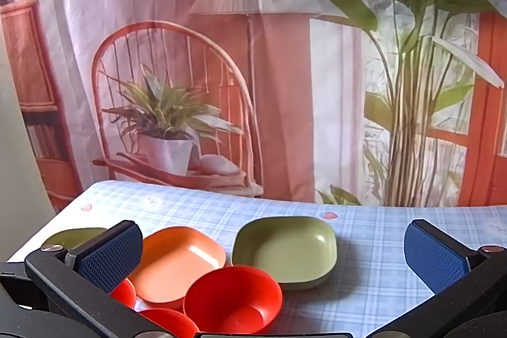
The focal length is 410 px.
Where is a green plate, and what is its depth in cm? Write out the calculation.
Position in the image: (296, 249)
Edge pixels: (232, 253), (336, 253)
Span in pixels = 336 - 232 = 104 px
Physical span ≈ 14.9 cm
Distance = focal length * physical span / span in pixels = 410 * 14.9 / 104 = 58.7 cm
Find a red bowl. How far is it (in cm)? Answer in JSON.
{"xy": [239, 298], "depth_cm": 49.1}
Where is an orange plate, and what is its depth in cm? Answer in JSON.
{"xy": [176, 254], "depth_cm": 59.2}
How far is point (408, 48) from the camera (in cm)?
63.0
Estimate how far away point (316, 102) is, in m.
0.729
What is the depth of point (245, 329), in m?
0.452
